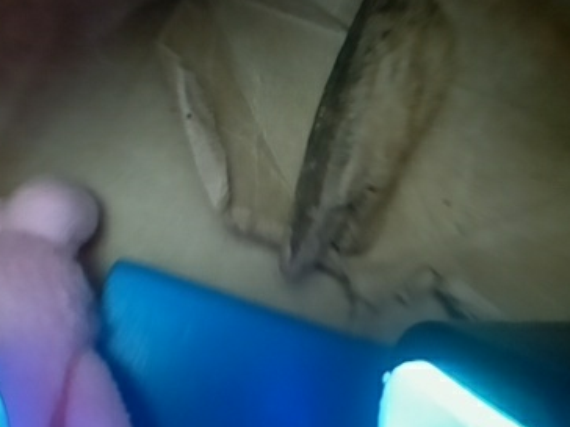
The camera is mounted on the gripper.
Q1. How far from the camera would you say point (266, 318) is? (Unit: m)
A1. Around 0.092 meters

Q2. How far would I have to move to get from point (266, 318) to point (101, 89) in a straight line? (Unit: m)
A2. Around 0.062 meters

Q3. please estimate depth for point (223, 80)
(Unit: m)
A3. Around 0.113 meters

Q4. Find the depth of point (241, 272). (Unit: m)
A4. Around 0.106 meters

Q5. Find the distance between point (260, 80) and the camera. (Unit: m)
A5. Around 0.116 meters

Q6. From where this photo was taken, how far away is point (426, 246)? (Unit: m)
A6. Around 0.115 meters

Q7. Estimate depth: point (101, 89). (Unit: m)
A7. Around 0.110 meters

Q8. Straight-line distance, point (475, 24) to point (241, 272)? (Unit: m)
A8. Around 0.078 meters

